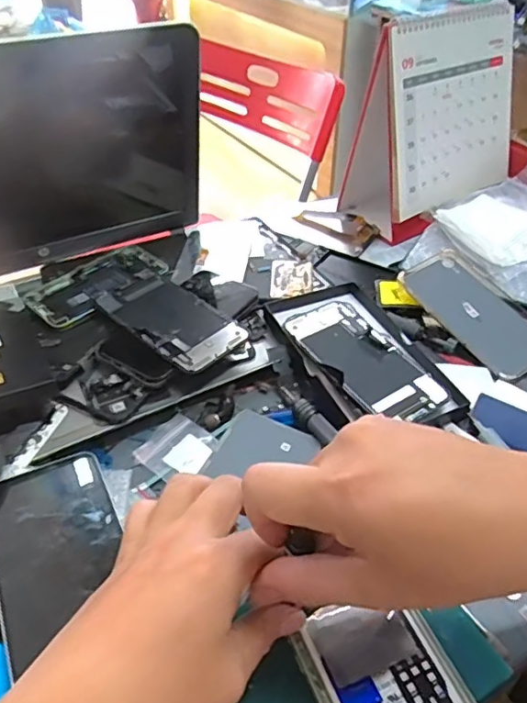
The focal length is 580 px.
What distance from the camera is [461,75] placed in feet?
2.14

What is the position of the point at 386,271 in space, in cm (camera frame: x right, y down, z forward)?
(13.4, -8.7, 62.7)

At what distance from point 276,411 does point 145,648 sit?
0.25 metres

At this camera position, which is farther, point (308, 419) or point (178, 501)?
point (308, 419)

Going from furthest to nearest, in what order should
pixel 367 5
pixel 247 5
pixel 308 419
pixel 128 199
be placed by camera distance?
pixel 247 5
pixel 367 5
pixel 128 199
pixel 308 419

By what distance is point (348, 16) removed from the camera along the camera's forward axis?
6.516 feet

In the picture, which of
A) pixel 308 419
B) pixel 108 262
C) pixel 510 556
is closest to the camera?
pixel 510 556

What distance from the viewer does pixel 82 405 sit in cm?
46.3

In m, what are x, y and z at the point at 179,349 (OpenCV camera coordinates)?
(-0.069, -0.002, 0.481)

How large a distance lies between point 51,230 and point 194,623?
549 millimetres

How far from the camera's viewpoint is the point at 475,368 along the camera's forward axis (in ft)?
1.68

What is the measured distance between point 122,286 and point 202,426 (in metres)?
0.17

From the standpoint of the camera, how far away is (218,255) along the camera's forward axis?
63.1cm

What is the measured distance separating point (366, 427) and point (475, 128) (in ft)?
1.87

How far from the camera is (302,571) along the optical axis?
0.28 meters

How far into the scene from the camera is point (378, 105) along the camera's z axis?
627mm

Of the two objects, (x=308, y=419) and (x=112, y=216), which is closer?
(x=308, y=419)

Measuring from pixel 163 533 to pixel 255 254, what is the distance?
386 mm

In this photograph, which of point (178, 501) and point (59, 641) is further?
point (178, 501)

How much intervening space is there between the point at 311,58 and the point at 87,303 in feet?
6.80

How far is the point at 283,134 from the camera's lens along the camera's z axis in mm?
1074

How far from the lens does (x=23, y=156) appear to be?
2.249ft

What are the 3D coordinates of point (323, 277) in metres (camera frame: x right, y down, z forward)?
(0.064, -0.078, 0.609)
